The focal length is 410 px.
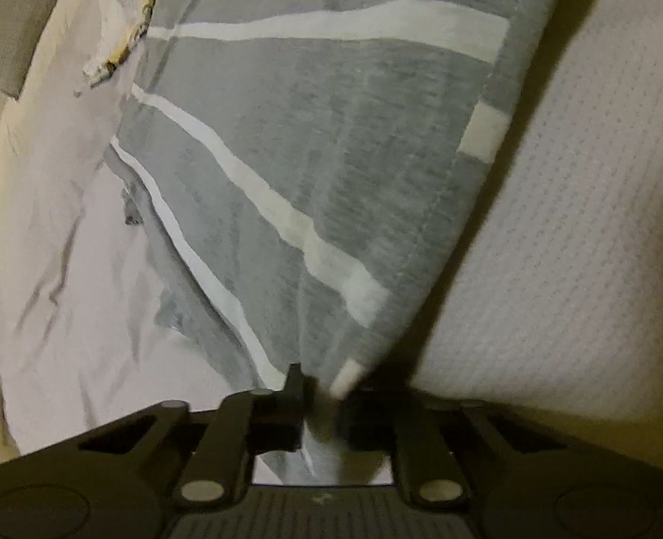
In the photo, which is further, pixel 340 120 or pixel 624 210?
pixel 340 120

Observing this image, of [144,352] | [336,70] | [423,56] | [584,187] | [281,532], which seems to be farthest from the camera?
[144,352]

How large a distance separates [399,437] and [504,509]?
0.030m

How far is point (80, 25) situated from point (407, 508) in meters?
1.076

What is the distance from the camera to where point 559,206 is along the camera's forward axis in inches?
3.24

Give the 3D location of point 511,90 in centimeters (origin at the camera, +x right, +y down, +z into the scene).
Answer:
(4.4, -4.4, 8.5)

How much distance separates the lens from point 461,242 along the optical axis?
10.0 centimetres

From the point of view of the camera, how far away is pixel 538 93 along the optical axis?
8.3 cm

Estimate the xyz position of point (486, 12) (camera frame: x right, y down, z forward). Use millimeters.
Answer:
(41, -69, 87)

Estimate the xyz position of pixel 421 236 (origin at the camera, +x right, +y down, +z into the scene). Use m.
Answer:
(0.023, -0.009, 0.102)

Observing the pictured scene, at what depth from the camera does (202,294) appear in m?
0.213

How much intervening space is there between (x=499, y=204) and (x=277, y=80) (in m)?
0.119

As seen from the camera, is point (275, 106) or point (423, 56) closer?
point (423, 56)

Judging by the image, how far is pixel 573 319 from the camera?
80 mm

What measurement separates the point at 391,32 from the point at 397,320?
87mm

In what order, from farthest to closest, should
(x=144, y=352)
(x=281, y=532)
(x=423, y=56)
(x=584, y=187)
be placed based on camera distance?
1. (x=144, y=352)
2. (x=423, y=56)
3. (x=584, y=187)
4. (x=281, y=532)

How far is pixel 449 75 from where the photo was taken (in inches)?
3.78

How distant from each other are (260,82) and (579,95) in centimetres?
14.5

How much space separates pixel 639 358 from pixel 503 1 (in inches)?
3.69

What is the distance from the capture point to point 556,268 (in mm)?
83

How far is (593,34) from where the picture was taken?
2.77 inches

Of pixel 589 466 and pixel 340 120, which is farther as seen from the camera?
pixel 340 120

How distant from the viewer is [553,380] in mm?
83
